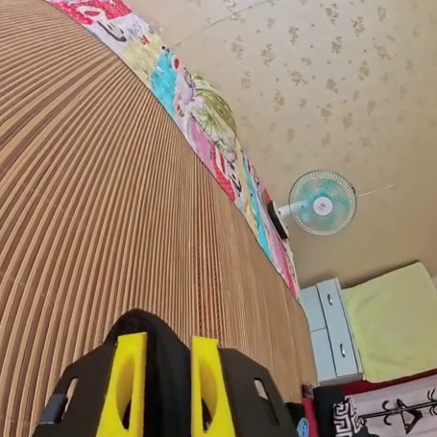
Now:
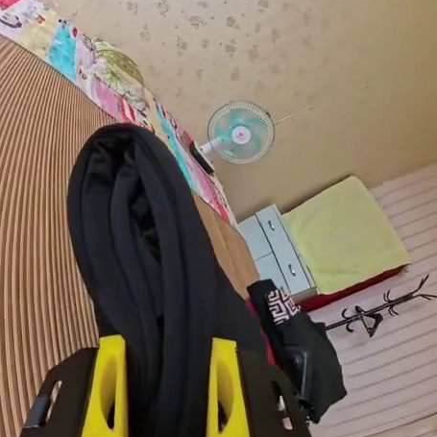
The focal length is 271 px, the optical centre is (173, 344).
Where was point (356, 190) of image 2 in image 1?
[420, 278]
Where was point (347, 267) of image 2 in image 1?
[397, 357]
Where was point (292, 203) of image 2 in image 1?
[354, 280]
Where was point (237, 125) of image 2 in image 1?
[320, 195]
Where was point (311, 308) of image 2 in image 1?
[353, 392]
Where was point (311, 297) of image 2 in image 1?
[356, 381]
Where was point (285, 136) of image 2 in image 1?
[362, 212]
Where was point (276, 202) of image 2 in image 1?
[338, 276]
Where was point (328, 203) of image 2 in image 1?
[390, 287]
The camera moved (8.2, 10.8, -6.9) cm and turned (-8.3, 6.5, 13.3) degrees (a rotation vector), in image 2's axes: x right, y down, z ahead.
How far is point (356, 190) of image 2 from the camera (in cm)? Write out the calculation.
In image 1: (420, 278)
Lens distortion: too large to triangulate
Estimated depth ≈ 204.0 cm
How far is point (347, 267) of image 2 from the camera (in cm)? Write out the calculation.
In image 1: (397, 357)
Lens distortion: too large to triangulate
Estimated depth ≈ 214.0 cm
